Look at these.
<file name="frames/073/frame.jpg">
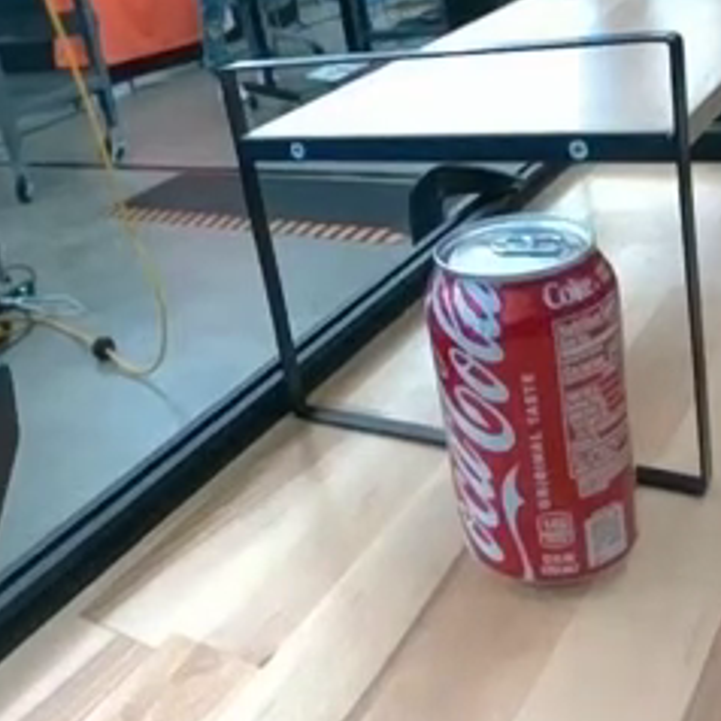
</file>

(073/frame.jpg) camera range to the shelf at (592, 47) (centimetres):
43.0
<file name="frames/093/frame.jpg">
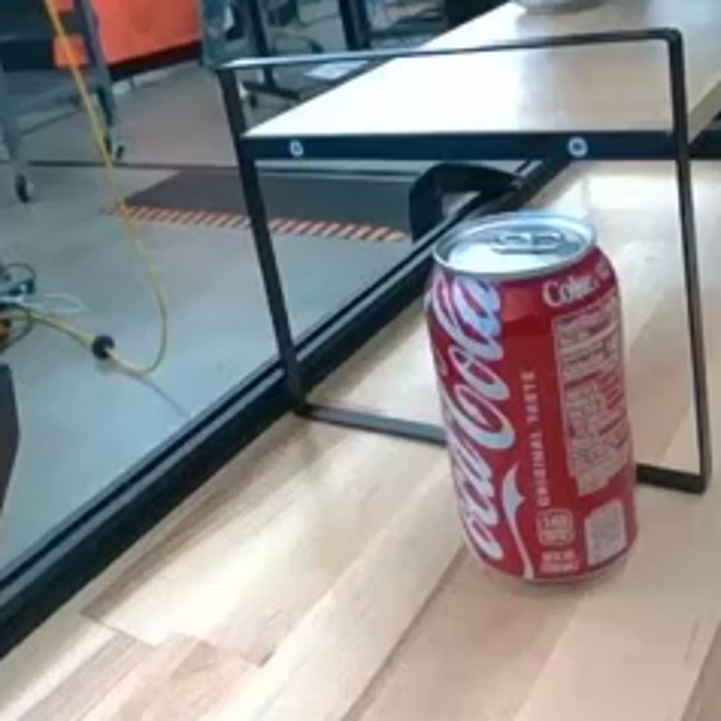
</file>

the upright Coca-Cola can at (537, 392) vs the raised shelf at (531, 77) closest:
upright Coca-Cola can
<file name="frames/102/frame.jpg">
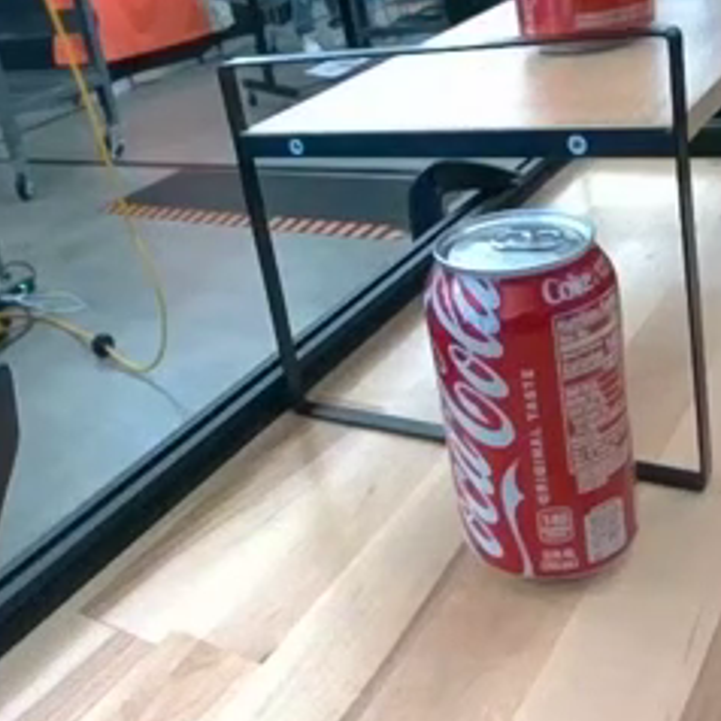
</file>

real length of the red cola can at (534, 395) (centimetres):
13.0
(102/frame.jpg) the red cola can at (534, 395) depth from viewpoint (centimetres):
31.6
